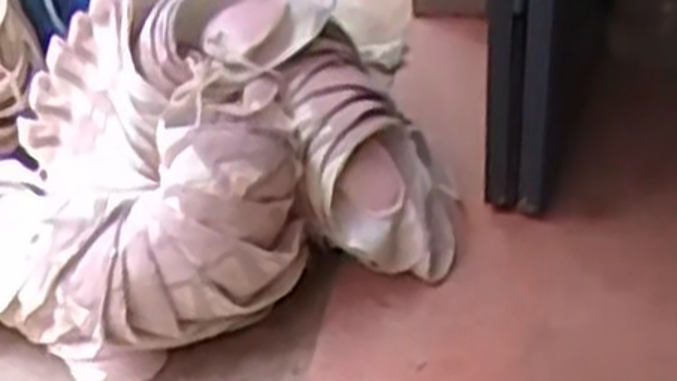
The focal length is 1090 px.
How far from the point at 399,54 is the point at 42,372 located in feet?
3.069

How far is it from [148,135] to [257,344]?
0.298 m

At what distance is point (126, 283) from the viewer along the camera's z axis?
4.195ft

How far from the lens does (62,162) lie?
1.441m

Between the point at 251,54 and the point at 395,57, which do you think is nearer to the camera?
the point at 251,54

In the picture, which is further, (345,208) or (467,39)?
(467,39)

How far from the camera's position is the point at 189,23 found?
1.421 metres

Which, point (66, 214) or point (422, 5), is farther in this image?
point (422, 5)

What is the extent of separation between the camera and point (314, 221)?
1.392 meters

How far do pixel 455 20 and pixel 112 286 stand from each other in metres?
1.169

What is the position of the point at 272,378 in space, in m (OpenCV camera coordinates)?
(-0.081, 0.232, 1.352)

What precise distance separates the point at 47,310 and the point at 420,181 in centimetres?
51.0

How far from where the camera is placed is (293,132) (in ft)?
4.518

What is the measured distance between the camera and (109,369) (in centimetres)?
135.7

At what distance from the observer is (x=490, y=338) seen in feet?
4.321

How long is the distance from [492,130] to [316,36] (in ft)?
0.895

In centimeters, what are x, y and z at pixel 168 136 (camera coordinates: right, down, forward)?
(-20.3, -6.4, 130.8)

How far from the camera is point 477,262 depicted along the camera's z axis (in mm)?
1470

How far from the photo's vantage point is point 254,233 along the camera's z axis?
133.0cm

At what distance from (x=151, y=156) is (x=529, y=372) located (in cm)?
53.5

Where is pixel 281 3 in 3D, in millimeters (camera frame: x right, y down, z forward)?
(-76, -251, 1472)

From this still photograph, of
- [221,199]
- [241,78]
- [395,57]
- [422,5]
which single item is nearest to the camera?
[221,199]

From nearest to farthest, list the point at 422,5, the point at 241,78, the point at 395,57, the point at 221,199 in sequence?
the point at 221,199 → the point at 241,78 → the point at 395,57 → the point at 422,5
